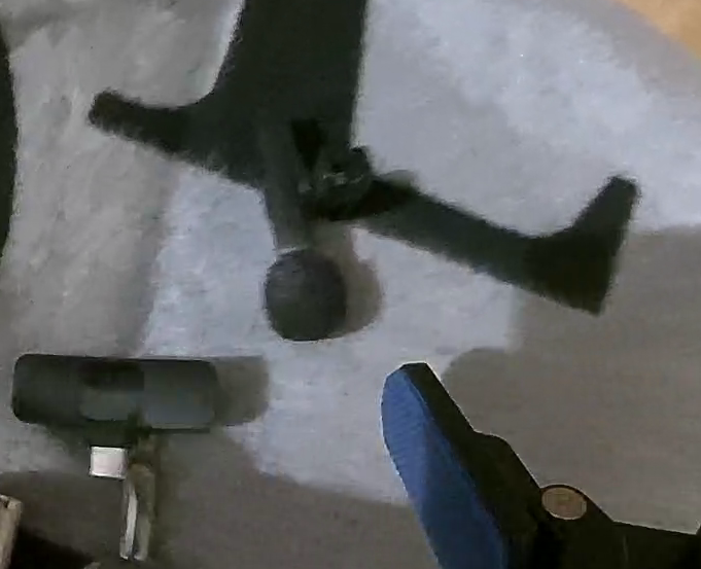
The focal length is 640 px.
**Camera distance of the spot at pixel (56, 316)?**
Depth: 13.4 centimeters.

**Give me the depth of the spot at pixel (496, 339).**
Close to 17.4 centimeters.

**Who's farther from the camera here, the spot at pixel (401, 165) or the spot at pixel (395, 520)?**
I think the spot at pixel (401, 165).

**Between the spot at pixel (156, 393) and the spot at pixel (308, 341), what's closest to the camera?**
It looks like the spot at pixel (156, 393) is nearer.

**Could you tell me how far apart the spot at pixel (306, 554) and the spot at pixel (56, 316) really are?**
It comes to 7.9 centimeters.

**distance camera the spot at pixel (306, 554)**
Roughly 13.5 centimeters from the viewpoint.

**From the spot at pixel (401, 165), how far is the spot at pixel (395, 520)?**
I'd say 9.8 centimeters.

